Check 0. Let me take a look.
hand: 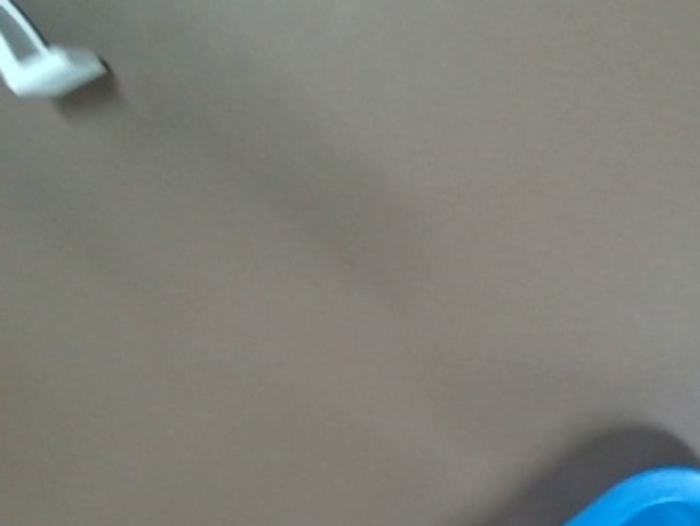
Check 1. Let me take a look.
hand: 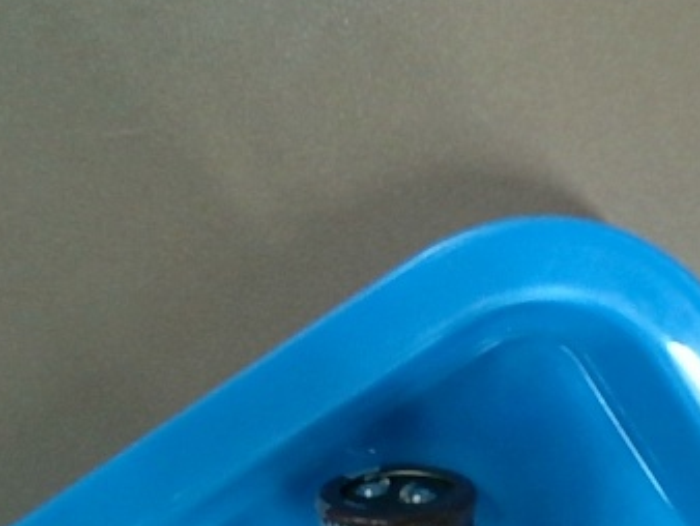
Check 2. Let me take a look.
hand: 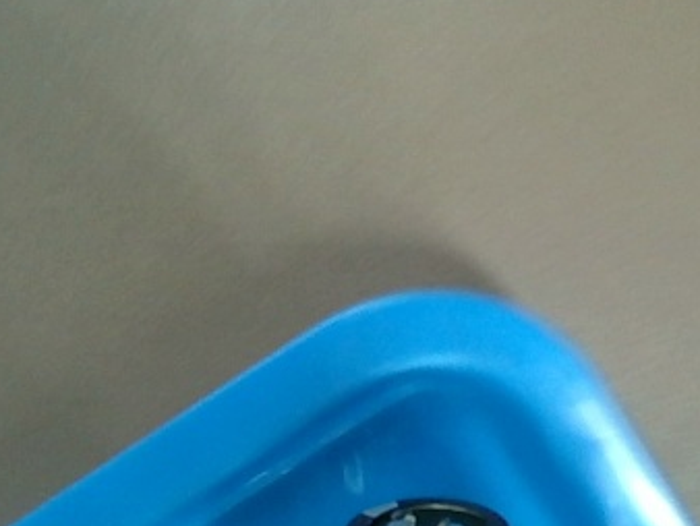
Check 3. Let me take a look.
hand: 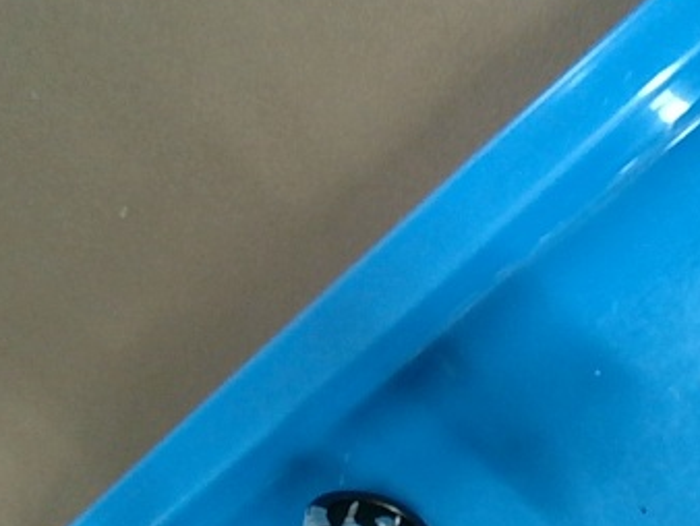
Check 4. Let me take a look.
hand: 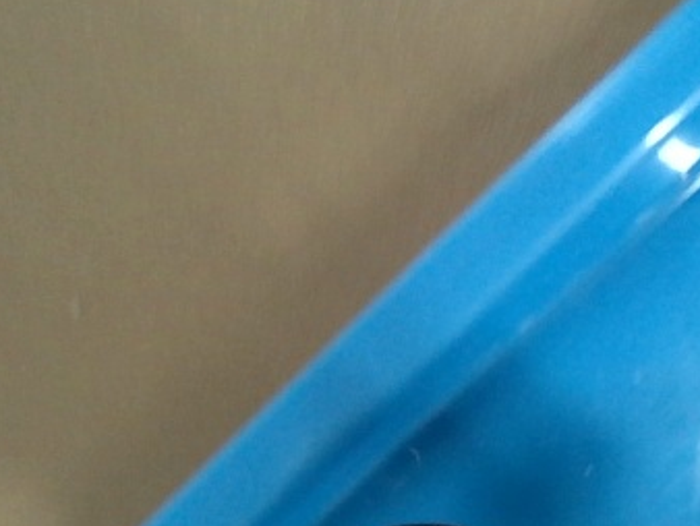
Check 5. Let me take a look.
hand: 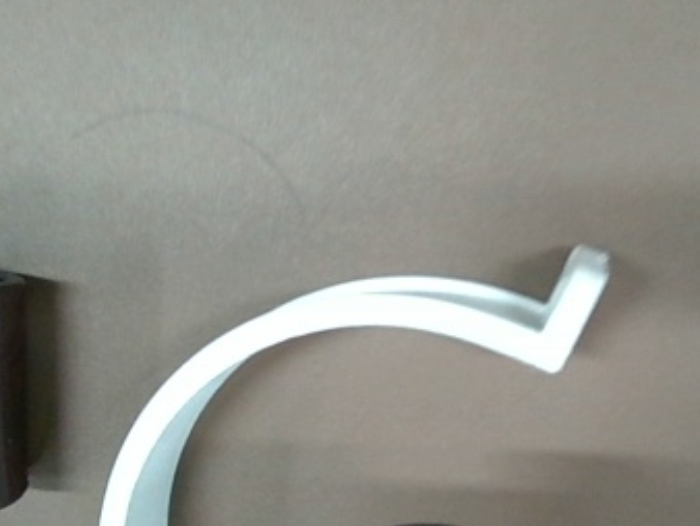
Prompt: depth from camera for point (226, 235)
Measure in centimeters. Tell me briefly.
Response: Its depth is about 22.1 cm.

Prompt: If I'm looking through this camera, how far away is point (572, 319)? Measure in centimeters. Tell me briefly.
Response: 17.4 cm from the camera.

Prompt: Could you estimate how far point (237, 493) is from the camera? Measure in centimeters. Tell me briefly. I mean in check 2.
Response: Maybe 17.4 cm.

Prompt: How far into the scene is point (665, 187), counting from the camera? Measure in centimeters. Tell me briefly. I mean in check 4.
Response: That's 14.5 cm.

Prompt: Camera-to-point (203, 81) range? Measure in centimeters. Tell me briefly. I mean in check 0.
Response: Roughly 33.1 cm.

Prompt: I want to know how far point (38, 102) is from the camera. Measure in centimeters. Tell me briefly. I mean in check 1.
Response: Somewhere near 16.7 cm.

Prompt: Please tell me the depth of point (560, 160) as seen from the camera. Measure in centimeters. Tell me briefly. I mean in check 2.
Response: 16.8 cm.

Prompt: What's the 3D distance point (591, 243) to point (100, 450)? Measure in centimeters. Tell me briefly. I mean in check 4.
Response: Around 12.0 cm.

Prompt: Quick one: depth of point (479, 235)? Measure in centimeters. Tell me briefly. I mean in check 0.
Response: Its depth is about 31.8 cm.

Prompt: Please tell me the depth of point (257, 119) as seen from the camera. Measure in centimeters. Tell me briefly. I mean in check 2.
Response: Point (257, 119) sits about 17.3 cm away.

